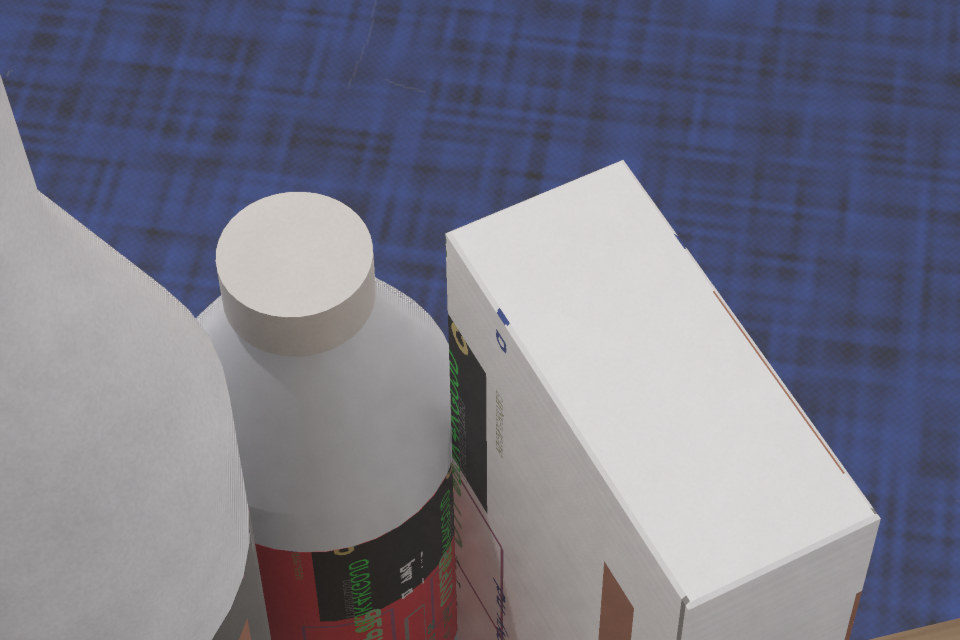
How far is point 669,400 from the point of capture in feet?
1.332

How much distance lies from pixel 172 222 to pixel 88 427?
0.972 feet

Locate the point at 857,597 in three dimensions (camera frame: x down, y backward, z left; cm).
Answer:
(4.9, -41.5, -6.7)

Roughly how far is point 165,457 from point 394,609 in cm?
15.3

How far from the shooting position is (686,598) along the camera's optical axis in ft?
1.259

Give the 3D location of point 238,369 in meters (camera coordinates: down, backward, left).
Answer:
(0.010, -0.460, 0.047)

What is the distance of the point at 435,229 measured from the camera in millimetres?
642

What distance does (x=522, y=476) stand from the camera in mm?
445

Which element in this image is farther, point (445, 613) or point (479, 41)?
point (479, 41)

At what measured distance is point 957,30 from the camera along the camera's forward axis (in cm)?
68.3

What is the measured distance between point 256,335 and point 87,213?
0.692 feet

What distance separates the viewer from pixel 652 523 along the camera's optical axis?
0.392 metres

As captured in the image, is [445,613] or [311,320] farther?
[445,613]

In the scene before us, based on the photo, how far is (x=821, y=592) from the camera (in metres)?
0.405

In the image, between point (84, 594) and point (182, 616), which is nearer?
point (84, 594)

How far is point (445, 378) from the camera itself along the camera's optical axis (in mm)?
482

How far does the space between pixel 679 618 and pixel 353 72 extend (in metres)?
0.317

